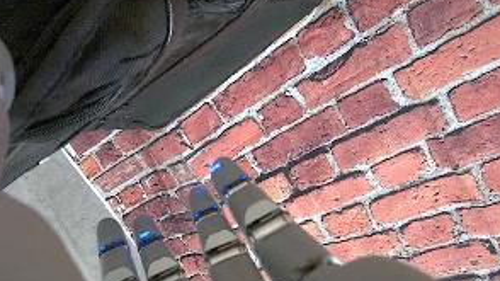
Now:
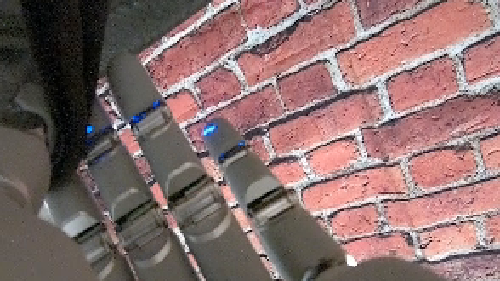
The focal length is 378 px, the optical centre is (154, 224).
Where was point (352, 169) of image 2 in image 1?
[421, 179]
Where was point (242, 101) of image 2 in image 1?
[304, 123]
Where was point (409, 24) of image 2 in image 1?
[465, 39]
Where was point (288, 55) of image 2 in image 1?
[346, 78]
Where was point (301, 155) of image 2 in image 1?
[367, 169]
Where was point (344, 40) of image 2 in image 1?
[400, 59]
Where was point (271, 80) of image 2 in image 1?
[331, 102]
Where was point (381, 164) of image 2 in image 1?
[451, 172]
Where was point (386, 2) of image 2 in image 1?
[440, 21]
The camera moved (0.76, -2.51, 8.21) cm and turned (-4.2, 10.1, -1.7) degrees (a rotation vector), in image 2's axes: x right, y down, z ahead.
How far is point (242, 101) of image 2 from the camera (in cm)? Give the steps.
Same point in image 1: (304, 123)
Lens distortion: small, but non-square pixels can throw off triangulation
Estimated depth ~ 70.2 cm
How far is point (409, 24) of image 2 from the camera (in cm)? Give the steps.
Same point in image 1: (465, 39)
Lens distortion: small, but non-square pixels can throw off triangulation
Estimated depth ~ 53.5 cm
